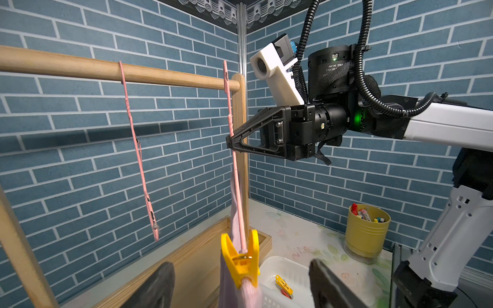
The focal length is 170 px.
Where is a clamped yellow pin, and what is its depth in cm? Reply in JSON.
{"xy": [240, 270], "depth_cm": 14.4}
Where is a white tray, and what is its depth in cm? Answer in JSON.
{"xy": [276, 265], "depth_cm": 54.1}
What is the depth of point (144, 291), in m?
0.070
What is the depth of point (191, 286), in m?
0.518
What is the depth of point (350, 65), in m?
0.242
